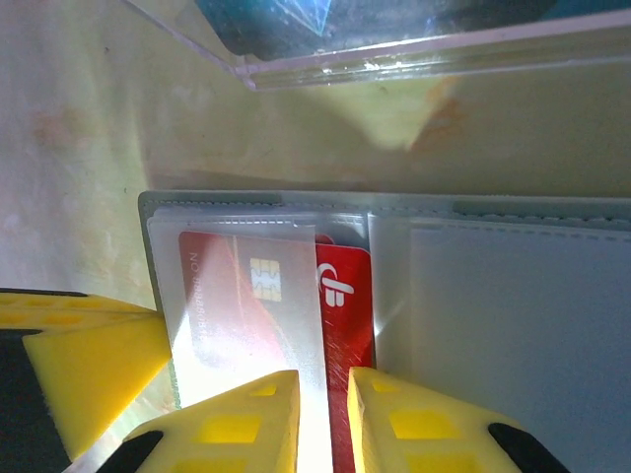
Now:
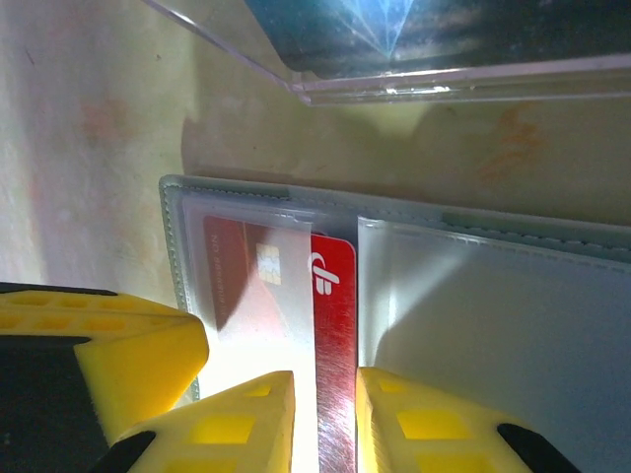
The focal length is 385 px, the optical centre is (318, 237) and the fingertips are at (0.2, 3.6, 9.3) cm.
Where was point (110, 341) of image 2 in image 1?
[62, 333]
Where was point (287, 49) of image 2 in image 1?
[227, 31]
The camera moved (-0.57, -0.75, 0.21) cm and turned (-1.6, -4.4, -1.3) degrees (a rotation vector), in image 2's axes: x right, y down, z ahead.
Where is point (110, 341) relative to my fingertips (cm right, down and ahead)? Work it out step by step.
Match in image 1: (62, 333)
Lens distortion: small
Without the rotation = (62, 333) rotated by (1.6, 4.4, 1.3) degrees = (102, 312)
Disparity in y = 312 - 341 = -29 px
Pixels from centre = 312 - 237 = 75 px
Depth = (focal length · move down - pixels from centre · move ahead) / disparity = (385 · (-0.75) - 75 · 0.21) / (-29) = (-288.75 - 15.75) / (-29) = -304.5 / (-29) = 10.5 cm
Right of the camera = (x - centre x) · depth / focal length = (110 - 318) · 10.5 / 385 = -5.7 cm
Down from the camera = (y - centre y) · depth / focal length = (341 - 237) · 10.5 / 385 = 2.8 cm
Offset = (right, down, depth) - fingertips = (-5.7, 2.8, 10.5) - (0.2, 3.6, 9.3) = (-5.9, -0.8, 1.2) cm
Between the fingers? no
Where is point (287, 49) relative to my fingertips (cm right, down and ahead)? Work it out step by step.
Match in image 1: (227, 31)
Lens distortion: small
Without the rotation = (227, 31) rotated by (1.6, 4.4, 1.3) degrees = (261, 18)
Disparity in y = 18 - 49 = -31 px
Pixels from centre = 18 - 237 = -219 px
Depth = (focal length · move down - pixels from centre · move ahead) / disparity = (385 · (-0.75) - (-219) · 0.21) / (-31) = (-288.75 - (-45.99)) / (-31) = -242.76 / (-31) = 7.8 cm
Right of the camera = (x - centre x) · depth / focal length = (287 - 318) · 7.8 / 385 = -0.6 cm
Down from the camera = (y - centre y) · depth / focal length = (49 - 237) · 7.8 / 385 = -3.8 cm
Offset = (right, down, depth) - fingertips = (-0.6, -3.8, 7.8) - (0.2, 3.6, 9.3) = (-0.8, -7.4, -1.5) cm
Between the fingers? no
